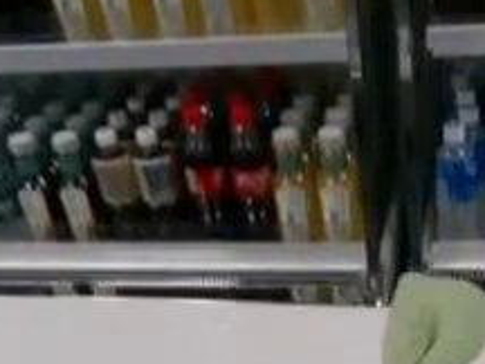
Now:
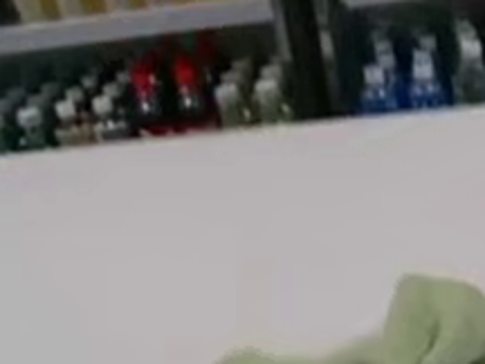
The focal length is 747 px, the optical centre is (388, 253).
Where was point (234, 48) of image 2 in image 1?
[297, 79]
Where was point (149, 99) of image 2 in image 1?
[198, 136]
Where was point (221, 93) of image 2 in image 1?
[279, 136]
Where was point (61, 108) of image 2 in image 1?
[101, 136]
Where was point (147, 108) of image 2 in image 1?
[195, 146]
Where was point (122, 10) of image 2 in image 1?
[177, 36]
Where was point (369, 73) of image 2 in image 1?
[449, 130]
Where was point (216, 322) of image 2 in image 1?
out of view
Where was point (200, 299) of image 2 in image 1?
out of view
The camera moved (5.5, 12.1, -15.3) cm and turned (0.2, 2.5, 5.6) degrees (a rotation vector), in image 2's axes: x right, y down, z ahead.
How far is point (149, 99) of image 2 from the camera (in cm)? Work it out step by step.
In image 1: (198, 136)
Lens distortion: small
With the camera's turn undone = (198, 136) rotated by (-0.2, -2.5, -5.6) degrees = (152, 158)
Disparity in y = 158 - 99 = 59 px
Pixels from centre = 158 - 253 = -95 px
Depth = (focal length · move down - pixels from centre · move ahead) / disparity = (747 · 12.1 - (-95) · (-15.3)) / 59 = (9038.7 - 1453.5) / 59 = 7585.2 / 59 = 128.6 cm
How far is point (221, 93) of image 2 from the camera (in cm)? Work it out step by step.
In image 1: (279, 136)
Lens distortion: small
With the camera's turn undone = (279, 136) rotated by (-0.2, -2.5, -5.6) degrees = (235, 151)
Disparity in y = 151 - 93 = 58 px
Pixels from centre = 151 - 253 = -102 px
Depth = (focal length · move down - pixels from centre · move ahead) / disparity = (747 · 12.1 - (-102) · (-15.3)) / 58 = (9038.7 - 1560.6) / 58 = 7478.1 / 58 = 128.9 cm
